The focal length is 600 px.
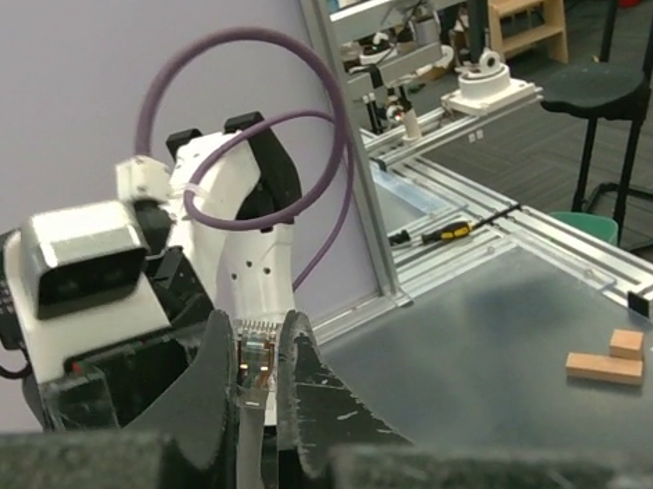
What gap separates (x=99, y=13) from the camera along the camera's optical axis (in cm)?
66.6

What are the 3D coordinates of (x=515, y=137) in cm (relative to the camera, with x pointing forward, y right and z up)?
(322.8, 96.7, 55.4)

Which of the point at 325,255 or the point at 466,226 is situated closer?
the point at 325,255

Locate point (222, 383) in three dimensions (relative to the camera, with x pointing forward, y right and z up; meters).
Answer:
(0.096, -0.017, -0.023)

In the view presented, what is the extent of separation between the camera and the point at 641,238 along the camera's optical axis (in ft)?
7.37

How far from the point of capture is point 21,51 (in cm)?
64.7

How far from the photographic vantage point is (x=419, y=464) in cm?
3.3

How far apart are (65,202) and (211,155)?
325mm

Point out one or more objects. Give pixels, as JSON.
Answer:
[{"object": "clear plug", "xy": [259, 363]}]

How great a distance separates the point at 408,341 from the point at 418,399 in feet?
0.37

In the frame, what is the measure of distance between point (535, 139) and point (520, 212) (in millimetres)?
2242

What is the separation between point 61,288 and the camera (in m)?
0.21

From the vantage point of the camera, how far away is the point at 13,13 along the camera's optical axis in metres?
0.63

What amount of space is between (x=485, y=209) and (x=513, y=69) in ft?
11.10

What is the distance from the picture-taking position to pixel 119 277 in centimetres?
22.6

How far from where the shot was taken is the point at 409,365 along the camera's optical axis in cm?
82.0

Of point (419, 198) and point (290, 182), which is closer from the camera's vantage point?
point (290, 182)

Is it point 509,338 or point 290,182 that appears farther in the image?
point 509,338
